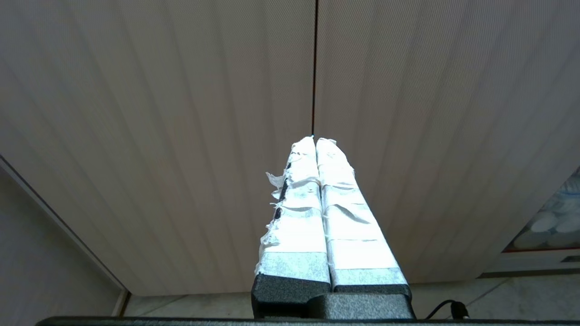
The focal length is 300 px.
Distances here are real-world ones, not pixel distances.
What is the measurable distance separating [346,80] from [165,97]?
0.267 m

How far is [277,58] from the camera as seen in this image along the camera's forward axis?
402mm

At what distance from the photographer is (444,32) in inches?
15.43

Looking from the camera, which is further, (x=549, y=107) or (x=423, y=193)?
(x=423, y=193)

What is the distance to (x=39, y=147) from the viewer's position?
483mm

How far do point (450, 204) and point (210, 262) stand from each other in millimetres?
587

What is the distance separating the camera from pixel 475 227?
2.275 ft

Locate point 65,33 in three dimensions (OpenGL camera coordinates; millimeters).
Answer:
(-281, 168, -367)

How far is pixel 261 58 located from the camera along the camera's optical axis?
1.319 ft

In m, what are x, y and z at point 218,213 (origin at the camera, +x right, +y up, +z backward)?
(-0.152, -0.096, -0.621)

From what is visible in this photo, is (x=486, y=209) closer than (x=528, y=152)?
No

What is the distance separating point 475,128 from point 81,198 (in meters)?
0.735

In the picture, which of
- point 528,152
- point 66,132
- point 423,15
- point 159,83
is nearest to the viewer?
point 423,15

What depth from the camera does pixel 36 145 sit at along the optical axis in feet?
1.572

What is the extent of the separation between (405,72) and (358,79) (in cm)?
6.9

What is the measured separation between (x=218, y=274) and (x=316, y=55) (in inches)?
25.12

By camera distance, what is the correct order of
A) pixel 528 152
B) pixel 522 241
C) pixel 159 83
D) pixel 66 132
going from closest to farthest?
1. pixel 159 83
2. pixel 66 132
3. pixel 528 152
4. pixel 522 241

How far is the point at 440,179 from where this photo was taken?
22.95 inches

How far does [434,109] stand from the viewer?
0.473m

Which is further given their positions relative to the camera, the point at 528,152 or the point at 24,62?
the point at 528,152

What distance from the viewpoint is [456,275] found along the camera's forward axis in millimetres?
860

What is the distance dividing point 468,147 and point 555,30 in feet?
0.662

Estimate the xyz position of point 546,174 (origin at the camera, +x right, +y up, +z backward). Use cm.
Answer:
(50.3, -1.4, -58.0)
